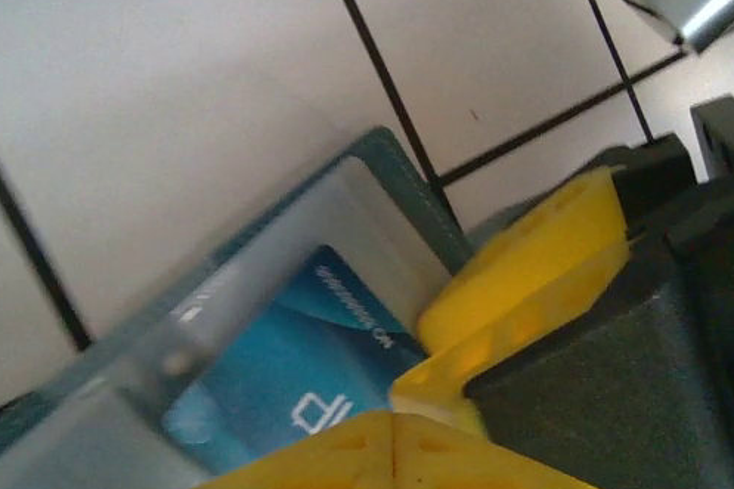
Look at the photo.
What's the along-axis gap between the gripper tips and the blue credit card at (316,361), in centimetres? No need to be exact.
Still 4 centimetres.
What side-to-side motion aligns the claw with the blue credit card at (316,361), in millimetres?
Probably 16 millimetres to the left.
